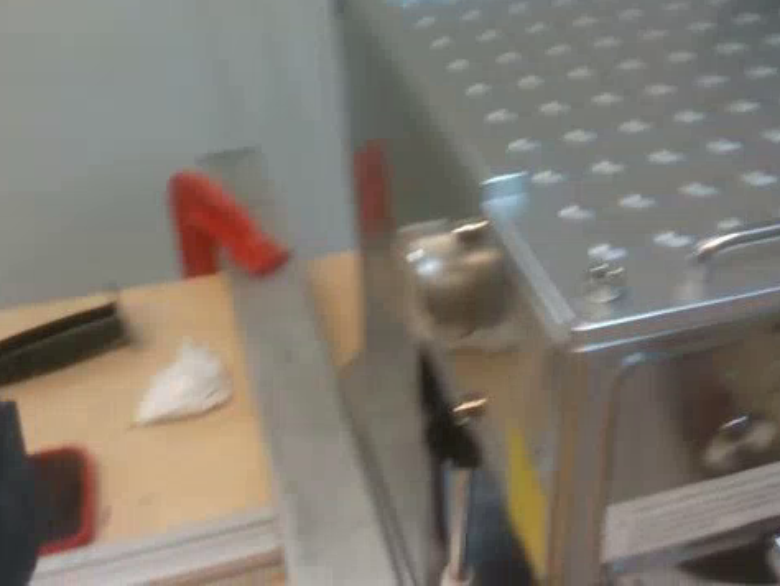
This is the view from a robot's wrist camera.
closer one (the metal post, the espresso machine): The espresso machine.
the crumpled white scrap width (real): 3.9 centimeters.
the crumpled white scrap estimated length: 5.5 centimeters.
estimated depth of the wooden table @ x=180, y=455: 60.1 centimeters.
